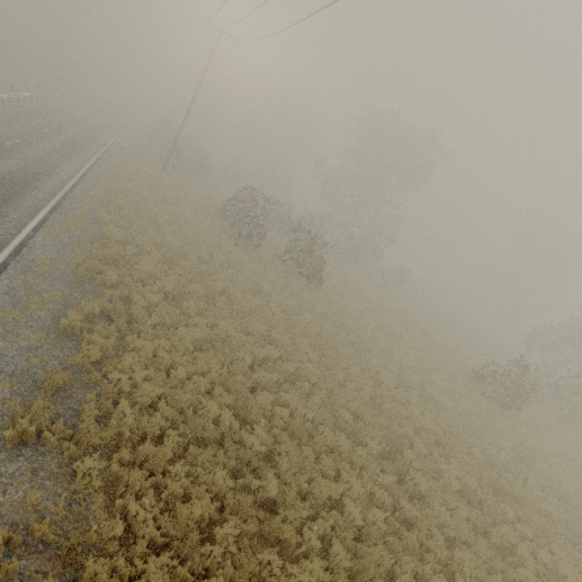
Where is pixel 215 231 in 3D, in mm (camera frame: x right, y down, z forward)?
(-4976, -3775, 27185)

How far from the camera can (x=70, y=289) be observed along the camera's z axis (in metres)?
12.1

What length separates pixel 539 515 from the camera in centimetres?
1465

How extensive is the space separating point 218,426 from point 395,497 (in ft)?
16.0

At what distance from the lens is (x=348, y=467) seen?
10725 mm

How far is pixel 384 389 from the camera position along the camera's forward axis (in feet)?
55.4

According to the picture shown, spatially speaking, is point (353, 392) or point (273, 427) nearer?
point (273, 427)

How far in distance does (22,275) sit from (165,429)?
6.58 meters

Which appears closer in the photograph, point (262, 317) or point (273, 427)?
point (273, 427)

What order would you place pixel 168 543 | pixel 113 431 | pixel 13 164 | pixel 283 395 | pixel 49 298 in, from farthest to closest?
pixel 13 164 → pixel 283 395 → pixel 49 298 → pixel 113 431 → pixel 168 543

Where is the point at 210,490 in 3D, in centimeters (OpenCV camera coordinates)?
(-163, 405, 802)

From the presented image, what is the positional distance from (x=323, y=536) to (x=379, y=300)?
24.5 metres

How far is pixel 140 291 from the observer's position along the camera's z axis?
14.2m

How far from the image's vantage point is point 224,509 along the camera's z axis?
795 centimetres

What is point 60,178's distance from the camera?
20672 mm

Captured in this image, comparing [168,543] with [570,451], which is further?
[570,451]

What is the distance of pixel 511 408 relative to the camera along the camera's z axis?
2442 cm

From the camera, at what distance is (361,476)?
11.4 meters

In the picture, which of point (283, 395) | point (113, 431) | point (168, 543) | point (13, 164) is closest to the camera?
point (168, 543)

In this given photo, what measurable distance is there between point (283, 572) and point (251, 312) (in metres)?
11.7

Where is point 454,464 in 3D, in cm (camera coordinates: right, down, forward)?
(534, 581, 1419)
